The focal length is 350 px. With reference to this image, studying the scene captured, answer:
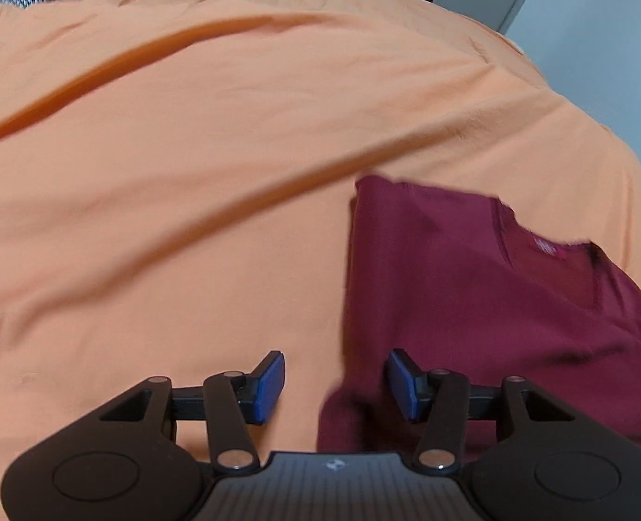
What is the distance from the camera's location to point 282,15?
368 millimetres

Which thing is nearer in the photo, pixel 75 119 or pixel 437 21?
pixel 75 119

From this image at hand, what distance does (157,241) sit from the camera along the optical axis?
0.198m

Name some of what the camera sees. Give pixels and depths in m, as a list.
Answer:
- maroon shirt (494, 306): 0.188 m
- orange bedsheet (194, 163): 0.231 m

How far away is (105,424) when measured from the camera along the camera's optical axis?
0.204 ft

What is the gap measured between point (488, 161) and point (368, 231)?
0.765 feet

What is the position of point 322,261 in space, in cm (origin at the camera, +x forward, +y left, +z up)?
(21.7, -0.1, -0.1)

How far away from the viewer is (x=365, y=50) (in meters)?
0.377

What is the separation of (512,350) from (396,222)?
0.346ft

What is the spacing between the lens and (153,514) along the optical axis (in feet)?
0.135

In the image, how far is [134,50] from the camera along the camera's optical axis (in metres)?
0.276

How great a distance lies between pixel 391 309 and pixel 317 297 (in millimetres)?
52

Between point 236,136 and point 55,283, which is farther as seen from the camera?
point 236,136

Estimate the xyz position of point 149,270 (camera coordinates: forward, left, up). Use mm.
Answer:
(189, 104, -5)

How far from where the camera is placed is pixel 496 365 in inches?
6.73

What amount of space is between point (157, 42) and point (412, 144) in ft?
0.977

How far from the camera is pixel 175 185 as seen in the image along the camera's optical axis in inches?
8.60

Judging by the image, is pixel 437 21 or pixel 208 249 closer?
pixel 208 249
